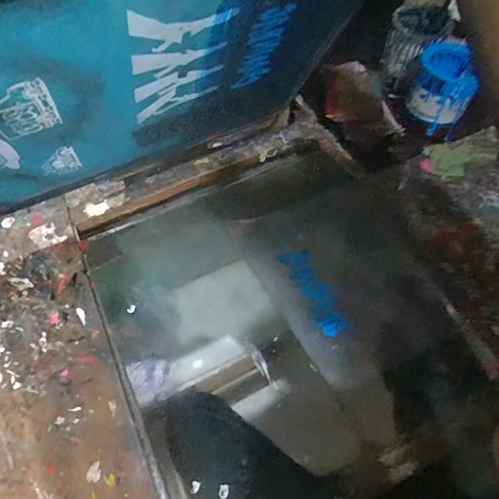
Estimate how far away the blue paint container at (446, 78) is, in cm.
73.8
